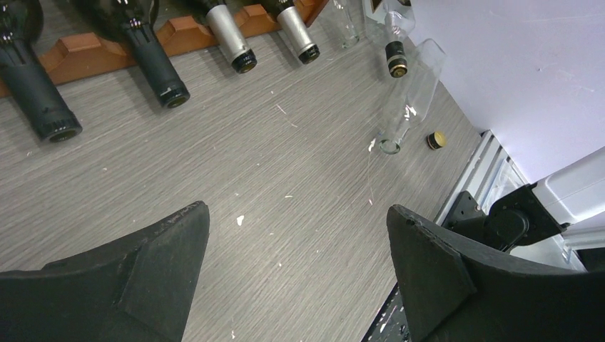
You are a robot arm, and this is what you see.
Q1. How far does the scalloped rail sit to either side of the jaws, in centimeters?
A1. Left by 18.4 centimeters.

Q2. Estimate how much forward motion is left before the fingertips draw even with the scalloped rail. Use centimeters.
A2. 16.3 centimeters.

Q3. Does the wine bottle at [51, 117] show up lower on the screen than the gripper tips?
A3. No.

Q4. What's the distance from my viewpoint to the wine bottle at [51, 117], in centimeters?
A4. 22.8 centimeters.

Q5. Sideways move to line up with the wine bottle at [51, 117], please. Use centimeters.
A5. Left by 18.5 centimeters.

